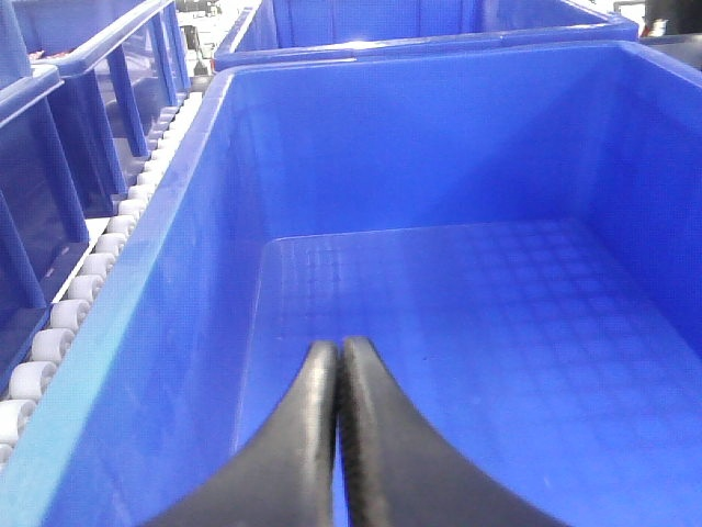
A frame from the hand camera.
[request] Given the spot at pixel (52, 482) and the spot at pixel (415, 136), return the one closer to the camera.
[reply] spot at pixel (52, 482)
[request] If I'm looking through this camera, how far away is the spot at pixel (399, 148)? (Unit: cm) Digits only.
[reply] 47.0
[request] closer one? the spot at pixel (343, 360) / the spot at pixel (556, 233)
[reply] spot at pixel (343, 360)
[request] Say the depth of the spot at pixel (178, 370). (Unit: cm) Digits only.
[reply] 24.7
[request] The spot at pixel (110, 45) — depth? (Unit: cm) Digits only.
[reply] 52.9
